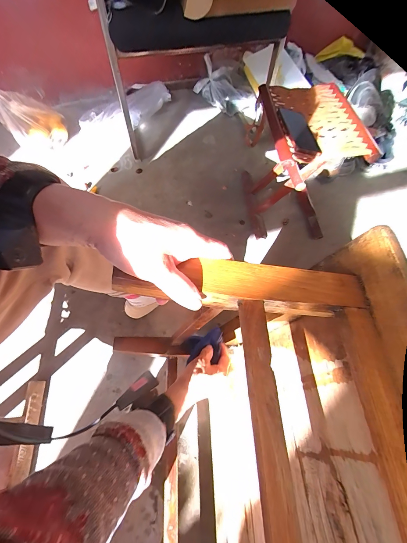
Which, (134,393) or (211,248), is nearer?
(211,248)

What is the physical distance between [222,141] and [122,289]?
103.9 cm

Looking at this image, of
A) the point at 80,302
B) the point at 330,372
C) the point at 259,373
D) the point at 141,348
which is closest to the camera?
the point at 259,373

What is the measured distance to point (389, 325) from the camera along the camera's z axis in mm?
262

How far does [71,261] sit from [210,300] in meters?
0.242

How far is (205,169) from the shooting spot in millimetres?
982

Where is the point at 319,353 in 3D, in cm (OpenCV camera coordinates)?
(16.4, 11.6, 34.9)

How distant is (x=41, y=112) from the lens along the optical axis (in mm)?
993

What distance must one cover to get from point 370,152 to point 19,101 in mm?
1203

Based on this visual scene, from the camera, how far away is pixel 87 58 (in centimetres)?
105.2

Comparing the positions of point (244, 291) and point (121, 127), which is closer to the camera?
point (244, 291)

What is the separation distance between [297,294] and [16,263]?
258 mm

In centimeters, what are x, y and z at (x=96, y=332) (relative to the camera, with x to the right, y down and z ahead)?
(-29.7, 17.0, 68.8)

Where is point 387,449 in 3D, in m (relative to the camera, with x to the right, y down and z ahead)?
(0.164, 0.158, 0.220)

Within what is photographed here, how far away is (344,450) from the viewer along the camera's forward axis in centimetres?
29.7

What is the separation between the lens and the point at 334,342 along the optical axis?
32.8 cm

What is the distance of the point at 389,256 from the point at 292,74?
1165 millimetres

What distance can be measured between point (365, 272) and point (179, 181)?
799mm

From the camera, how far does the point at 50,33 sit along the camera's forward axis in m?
0.983

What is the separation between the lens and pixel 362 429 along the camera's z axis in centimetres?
28.0

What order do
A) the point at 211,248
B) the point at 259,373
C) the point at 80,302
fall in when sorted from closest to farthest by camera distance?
the point at 259,373 < the point at 211,248 < the point at 80,302

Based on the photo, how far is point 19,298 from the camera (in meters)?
0.325

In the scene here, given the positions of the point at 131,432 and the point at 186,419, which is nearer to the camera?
the point at 131,432
